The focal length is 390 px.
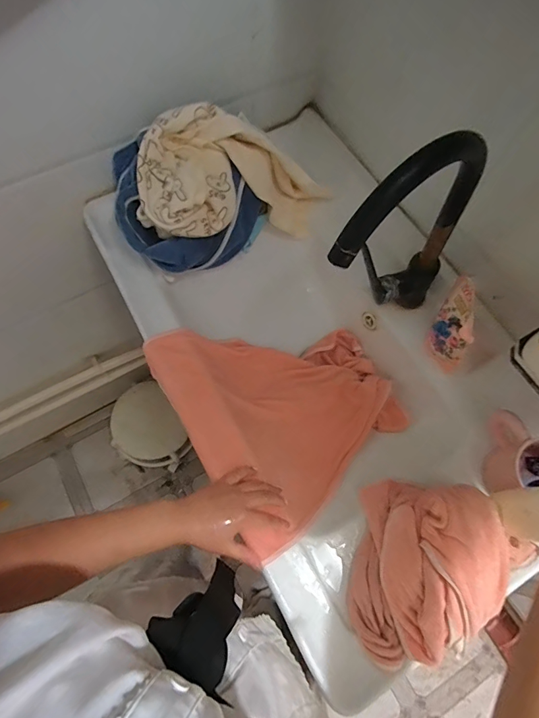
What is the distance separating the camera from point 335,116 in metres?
0.69

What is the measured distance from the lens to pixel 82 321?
907 millimetres

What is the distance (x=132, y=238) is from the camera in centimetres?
57.9

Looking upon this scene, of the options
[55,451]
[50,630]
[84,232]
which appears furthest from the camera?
[55,451]

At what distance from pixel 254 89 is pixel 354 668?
83.6 centimetres

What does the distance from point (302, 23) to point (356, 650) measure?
33.25 inches

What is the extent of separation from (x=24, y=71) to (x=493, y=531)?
2.539 feet

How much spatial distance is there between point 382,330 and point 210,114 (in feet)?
1.34

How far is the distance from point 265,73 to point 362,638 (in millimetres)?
816

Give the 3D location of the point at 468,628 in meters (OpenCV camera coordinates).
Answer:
(0.209, 0.282, 0.412)

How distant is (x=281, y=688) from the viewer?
0.38 m

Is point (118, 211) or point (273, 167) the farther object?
point (273, 167)

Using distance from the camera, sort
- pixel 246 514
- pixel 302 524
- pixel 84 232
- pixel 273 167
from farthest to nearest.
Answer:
pixel 84 232
pixel 273 167
pixel 302 524
pixel 246 514

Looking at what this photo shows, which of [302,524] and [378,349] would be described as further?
[378,349]

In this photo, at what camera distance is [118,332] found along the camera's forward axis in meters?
1.01

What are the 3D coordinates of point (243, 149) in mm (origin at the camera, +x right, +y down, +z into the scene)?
(-37, -299, 560)

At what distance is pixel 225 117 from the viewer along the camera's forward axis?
0.54 m

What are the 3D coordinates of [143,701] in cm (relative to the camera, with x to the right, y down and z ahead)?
(-6.8, 18.4, 21.2)

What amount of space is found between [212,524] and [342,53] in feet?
2.38

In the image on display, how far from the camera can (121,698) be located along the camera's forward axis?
21.3 centimetres

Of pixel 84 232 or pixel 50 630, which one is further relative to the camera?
pixel 84 232

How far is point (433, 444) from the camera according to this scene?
567 millimetres

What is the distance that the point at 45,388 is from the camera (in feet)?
3.24
